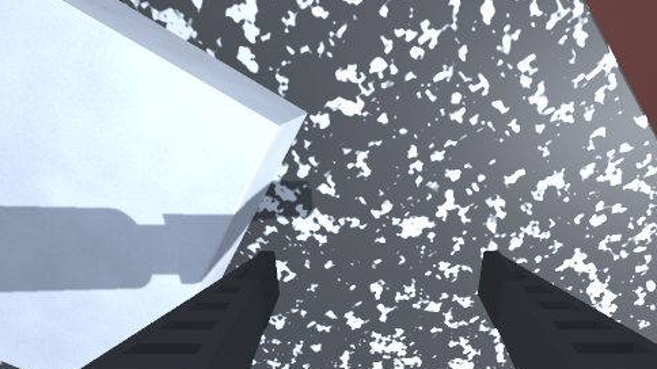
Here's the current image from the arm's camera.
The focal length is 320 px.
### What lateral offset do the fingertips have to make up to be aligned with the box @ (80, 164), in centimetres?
Left by 10.2 centimetres.

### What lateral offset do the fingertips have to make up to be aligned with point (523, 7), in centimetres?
Right by 6.3 centimetres.

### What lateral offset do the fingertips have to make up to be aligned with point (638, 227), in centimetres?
Right by 13.9 centimetres.

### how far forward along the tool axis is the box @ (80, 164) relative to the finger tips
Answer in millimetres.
Around 18 millimetres.

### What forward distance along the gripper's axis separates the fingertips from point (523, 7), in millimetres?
Around 68 millimetres.

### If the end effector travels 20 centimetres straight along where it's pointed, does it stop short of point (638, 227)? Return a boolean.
False

